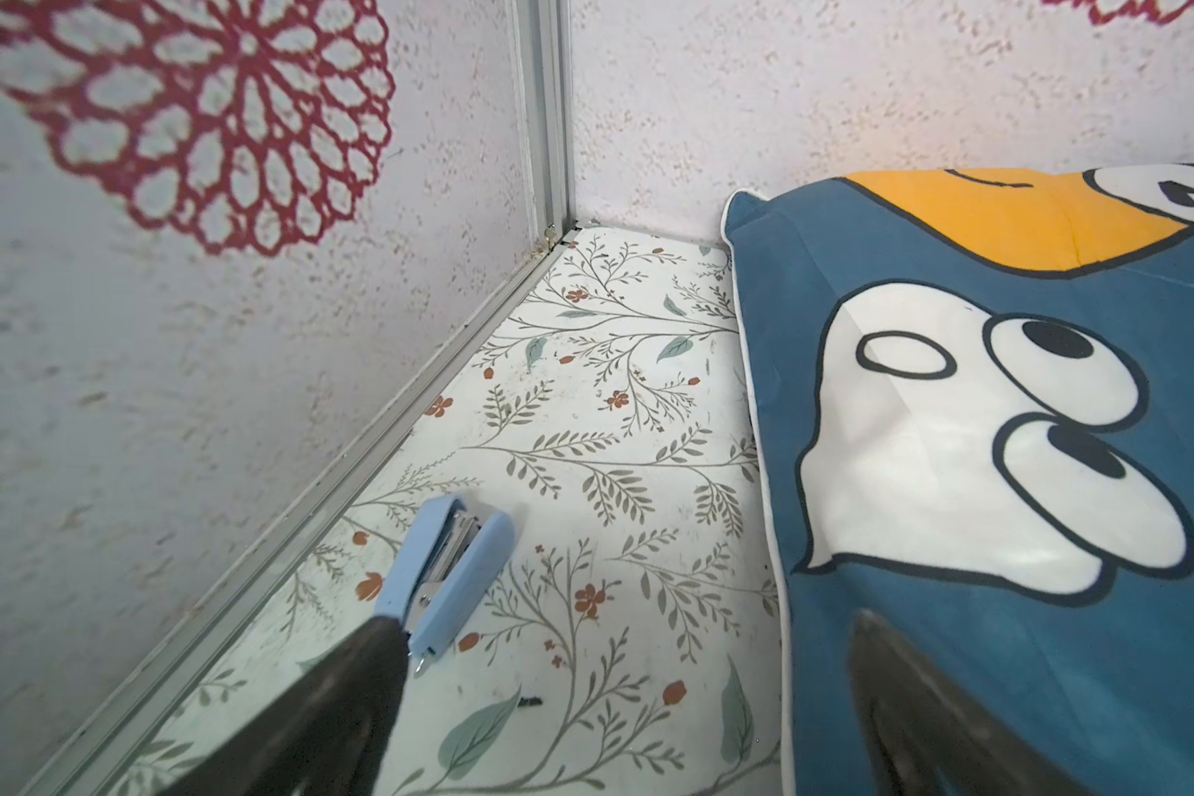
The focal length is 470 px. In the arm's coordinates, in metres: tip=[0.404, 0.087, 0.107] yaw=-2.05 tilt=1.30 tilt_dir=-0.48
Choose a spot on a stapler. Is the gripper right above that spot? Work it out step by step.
Stapler: at (457, 547)
Where the gripper would land: (646, 757)
Error right in the picture ≈ -0.082 m
Error up in the picture ≈ 0.064 m
Picture right, in the arm's axes = (cos(yaw), sin(yaw)) = (cos(-2.05), sin(-2.05)) = (-0.461, -0.887)
Picture up, in the arm's axes = (-sin(yaw), cos(yaw)) = (0.887, -0.461)
Move = error right × picture right + error up × picture up = -0.082 × (-0.461, -0.887) + 0.064 × (0.887, -0.461) = (0.095, 0.043) m
Goal = tip + move = (0.404, 0.087) + (0.095, 0.043) = (0.499, 0.130) m
Length of the move = √(0.095² + 0.043²) = 0.104 m
Lined up (within 0.02 m)? 0.104 ≥ 0.02, so no
